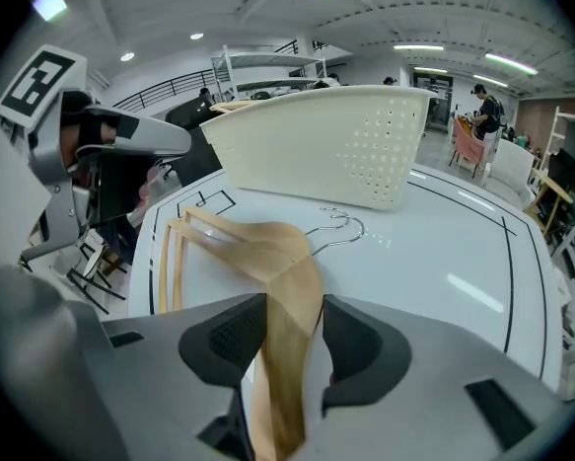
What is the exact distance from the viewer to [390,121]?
0.330 feet

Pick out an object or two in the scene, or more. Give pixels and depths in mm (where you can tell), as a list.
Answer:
- wooden hangers (248, 248)
- container (318, 148): 162 mm

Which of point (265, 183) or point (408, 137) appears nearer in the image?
point (408, 137)

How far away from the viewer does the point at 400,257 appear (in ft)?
0.431

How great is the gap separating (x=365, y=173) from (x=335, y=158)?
0.129ft

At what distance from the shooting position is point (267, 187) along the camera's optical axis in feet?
0.862

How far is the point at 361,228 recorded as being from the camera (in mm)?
170

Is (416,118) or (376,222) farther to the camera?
(376,222)

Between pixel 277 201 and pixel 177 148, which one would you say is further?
pixel 277 201

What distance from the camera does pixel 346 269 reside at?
141mm

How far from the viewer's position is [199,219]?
24.4 cm

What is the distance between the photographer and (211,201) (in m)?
0.315

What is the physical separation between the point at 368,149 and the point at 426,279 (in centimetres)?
14.5

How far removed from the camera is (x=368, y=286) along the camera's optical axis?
12.3 cm

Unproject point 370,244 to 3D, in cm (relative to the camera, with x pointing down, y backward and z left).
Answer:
(1.6, -15.2, -9.2)

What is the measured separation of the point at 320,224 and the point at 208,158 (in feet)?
3.279

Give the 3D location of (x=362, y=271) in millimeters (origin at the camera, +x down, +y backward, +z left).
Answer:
(41, -135, -73)

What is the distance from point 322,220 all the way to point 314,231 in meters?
0.021
